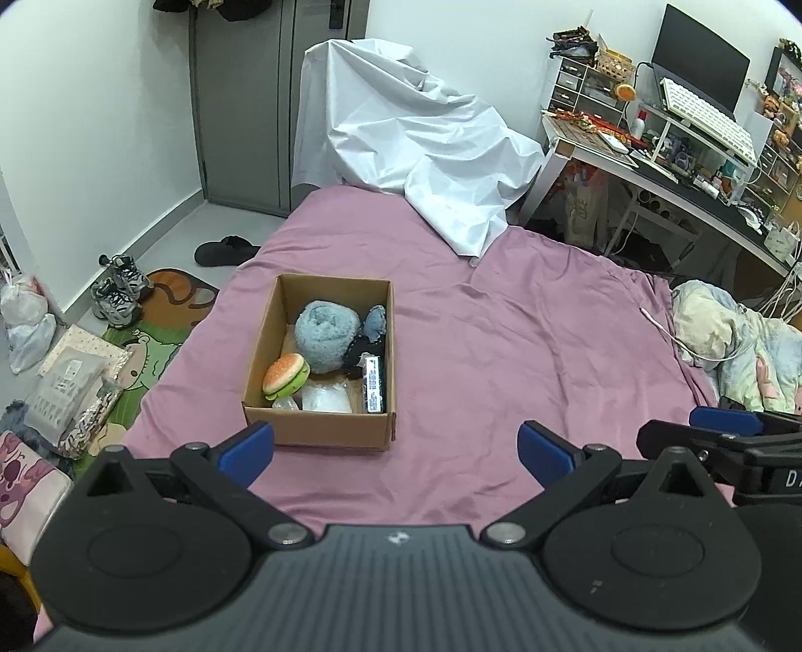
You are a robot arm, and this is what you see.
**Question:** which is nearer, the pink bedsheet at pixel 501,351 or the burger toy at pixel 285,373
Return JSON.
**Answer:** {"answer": "burger toy"}

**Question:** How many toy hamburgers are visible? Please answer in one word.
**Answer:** One

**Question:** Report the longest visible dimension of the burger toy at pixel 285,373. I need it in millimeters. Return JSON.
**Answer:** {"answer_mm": 63}

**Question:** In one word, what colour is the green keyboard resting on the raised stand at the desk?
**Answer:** White

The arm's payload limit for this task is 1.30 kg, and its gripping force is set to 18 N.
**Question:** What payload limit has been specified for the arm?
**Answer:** 1.30 kg

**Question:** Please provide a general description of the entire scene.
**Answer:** The view shows a room in which an open box of assorted items rests on a surface covered with fabric. A cluttered desk with a monitor stands at the upper right, while shoes, bags and a colourful mat lie on the floor to the left. Black mechanical parts with blue pads extend across the bottom of the view.

